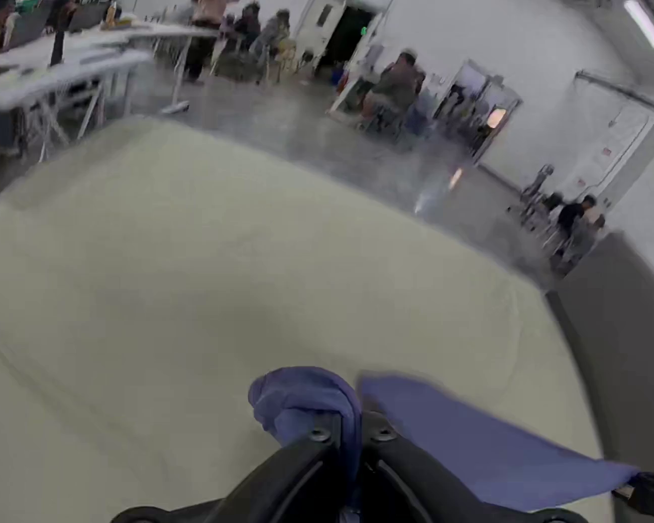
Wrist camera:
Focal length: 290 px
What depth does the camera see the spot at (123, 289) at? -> About 411 millimeters
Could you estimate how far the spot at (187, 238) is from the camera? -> About 548 millimeters
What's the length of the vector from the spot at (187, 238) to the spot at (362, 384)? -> About 443 millimeters
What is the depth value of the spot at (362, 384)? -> About 453 millimeters
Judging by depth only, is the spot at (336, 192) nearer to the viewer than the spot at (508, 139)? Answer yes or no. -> Yes
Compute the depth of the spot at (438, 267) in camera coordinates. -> About 851 millimeters
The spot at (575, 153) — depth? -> About 5220 millimeters
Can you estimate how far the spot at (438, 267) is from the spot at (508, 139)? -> About 6879 millimeters
